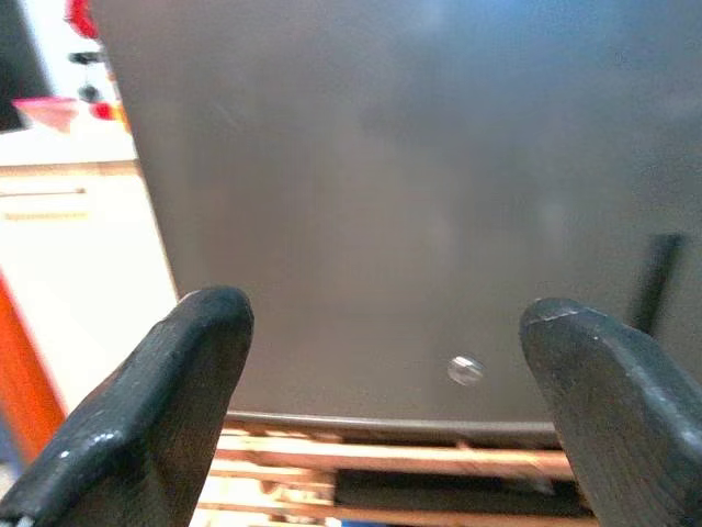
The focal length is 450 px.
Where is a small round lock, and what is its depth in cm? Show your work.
Pixel: (465, 371)
Endpoints: (448, 365), (482, 377)
Size in pixels = √((482 − 448)² + (377 − 365)²) = 36 px
Physical size ≈ 2.6 cm
Depth = focal length × physical size / size in pixels = 450 × 2.6 / 36 = 32.5 cm
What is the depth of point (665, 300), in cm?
26.7
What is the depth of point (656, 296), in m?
0.266
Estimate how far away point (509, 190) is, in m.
0.244
